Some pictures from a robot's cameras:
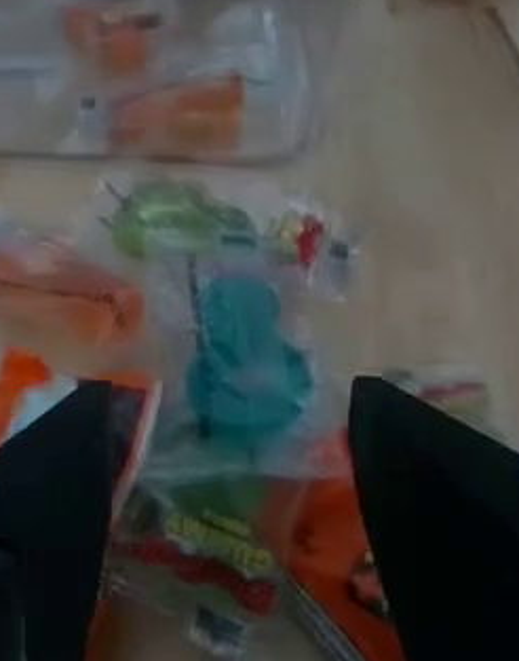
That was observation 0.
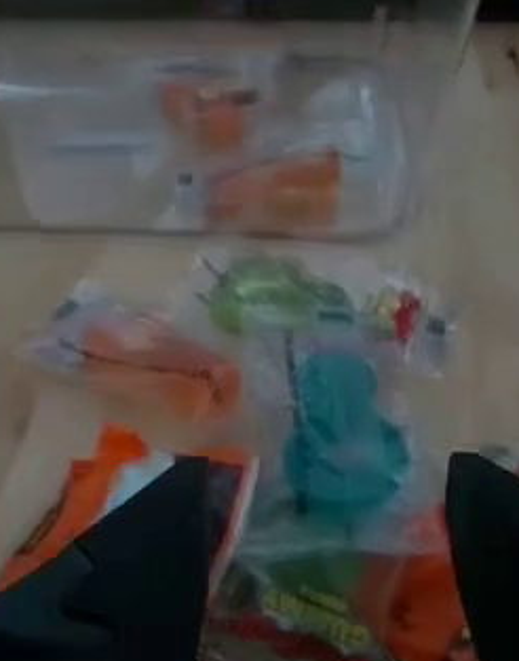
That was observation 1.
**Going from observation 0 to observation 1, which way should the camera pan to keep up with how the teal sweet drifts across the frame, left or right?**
right

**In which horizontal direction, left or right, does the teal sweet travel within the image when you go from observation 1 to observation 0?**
left

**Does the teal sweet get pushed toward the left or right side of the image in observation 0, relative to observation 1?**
left

